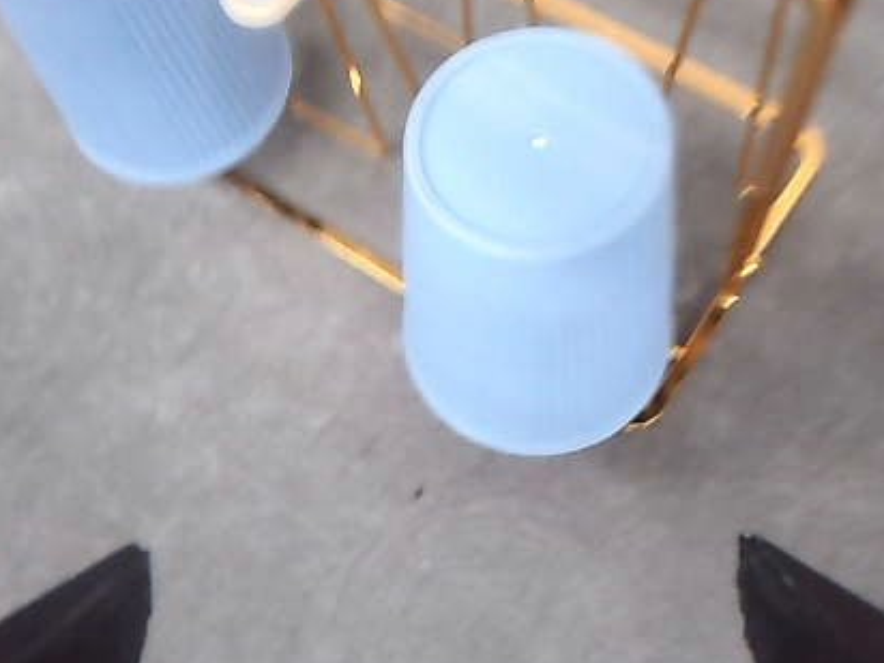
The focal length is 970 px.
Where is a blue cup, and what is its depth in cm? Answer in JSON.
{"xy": [539, 136], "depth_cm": 20.3}
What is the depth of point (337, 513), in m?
0.33
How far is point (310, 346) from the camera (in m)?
0.35
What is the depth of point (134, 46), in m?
0.28
